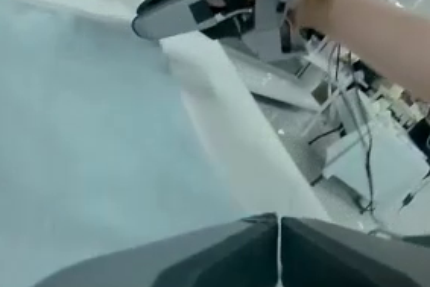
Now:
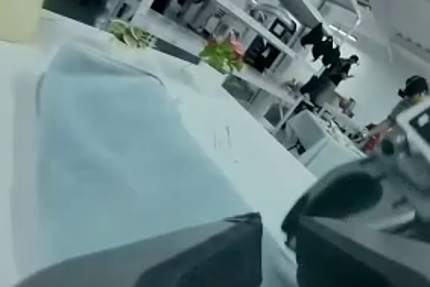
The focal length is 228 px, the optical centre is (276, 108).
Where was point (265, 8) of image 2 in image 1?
out of view
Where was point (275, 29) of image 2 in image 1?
out of view
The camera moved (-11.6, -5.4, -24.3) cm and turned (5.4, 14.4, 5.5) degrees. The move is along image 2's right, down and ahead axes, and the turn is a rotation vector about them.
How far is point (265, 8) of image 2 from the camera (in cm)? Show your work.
Match in image 1: out of view, so can't triangulate
Depth: about 190.7 cm
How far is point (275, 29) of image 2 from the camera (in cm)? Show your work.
Match in image 1: out of view, so can't triangulate
Depth: about 201.4 cm
